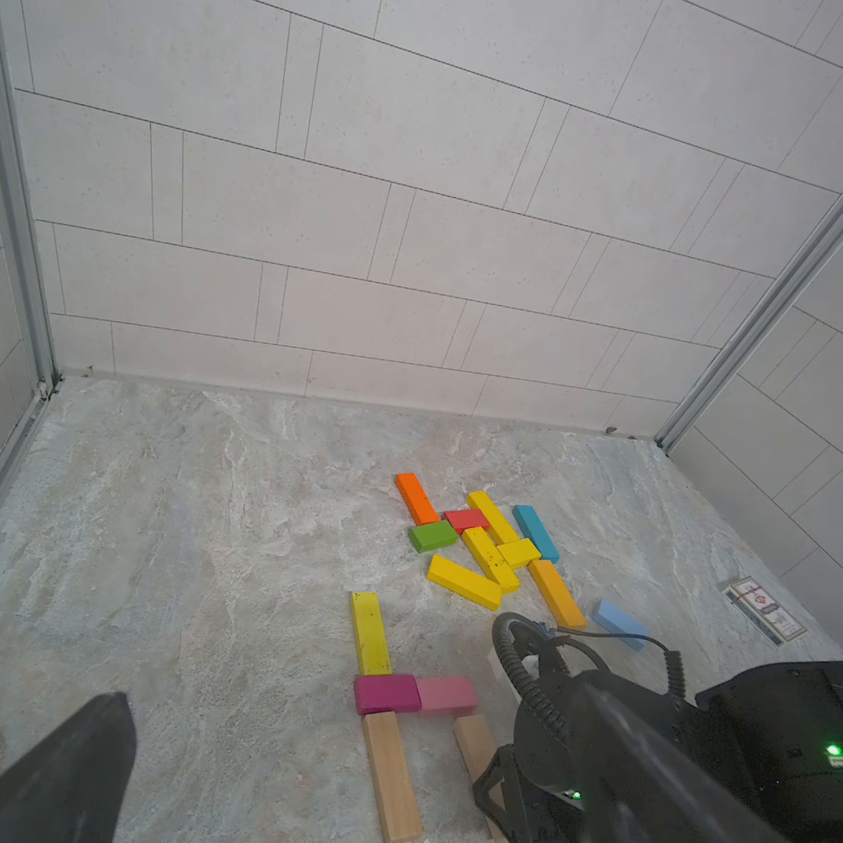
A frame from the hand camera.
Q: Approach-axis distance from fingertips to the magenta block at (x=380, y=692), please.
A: 9.0 inches.
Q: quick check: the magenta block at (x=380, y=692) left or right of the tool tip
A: Right.
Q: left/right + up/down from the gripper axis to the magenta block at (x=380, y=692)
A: Right 1.0 inches, down 11.9 inches.
